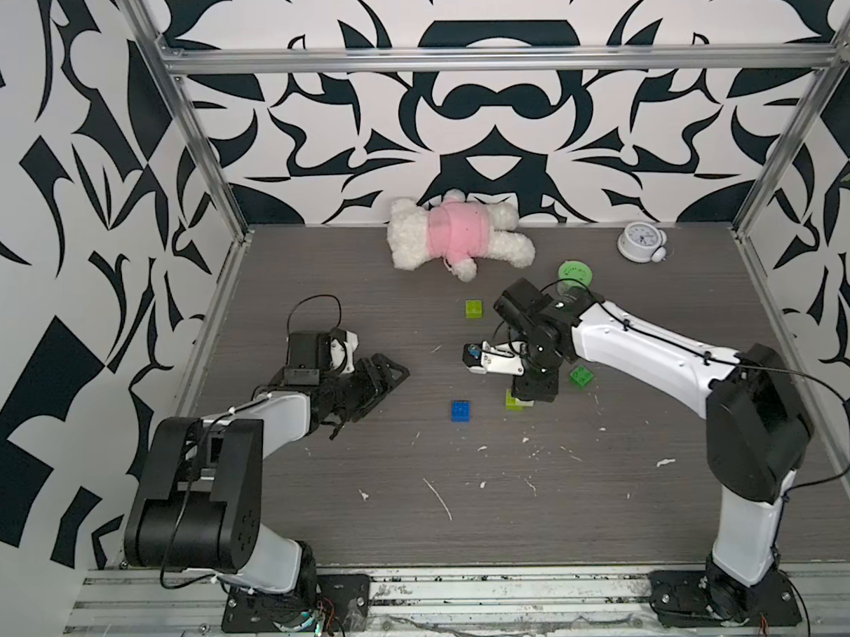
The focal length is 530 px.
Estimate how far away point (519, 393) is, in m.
0.80
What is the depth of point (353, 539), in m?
0.82
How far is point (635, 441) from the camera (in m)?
0.92
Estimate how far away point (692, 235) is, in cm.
123.3
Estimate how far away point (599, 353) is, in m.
0.62
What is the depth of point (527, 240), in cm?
114.6
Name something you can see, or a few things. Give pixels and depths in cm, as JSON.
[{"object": "green lego brick", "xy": [580, 378], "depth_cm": 96.8}, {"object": "white alarm clock", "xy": [638, 241], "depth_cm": 115.9}, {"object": "white plush teddy pink shirt", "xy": [459, 233], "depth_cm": 109.6}]
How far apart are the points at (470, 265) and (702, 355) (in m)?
0.64
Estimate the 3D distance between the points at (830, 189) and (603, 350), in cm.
68.6
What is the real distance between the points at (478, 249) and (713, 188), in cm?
56.0
